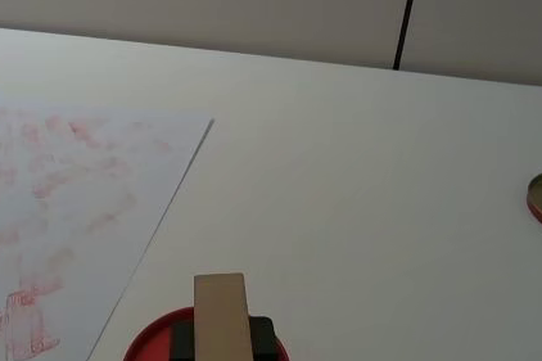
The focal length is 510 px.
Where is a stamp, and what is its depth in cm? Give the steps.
Pixel: (224, 350)
Opposite edges: (194, 356), (253, 353)
Apparent size = sqrt((253 - 194)^2 + (356 - 353)^2) = 59 px
Actual size ≈ 1.7 cm
Distance = focal length * actual size / apparent size = 510 * 1.7 / 59 = 14.7 cm
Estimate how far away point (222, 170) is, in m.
0.312
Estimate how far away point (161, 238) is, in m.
0.266
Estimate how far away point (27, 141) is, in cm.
34.1
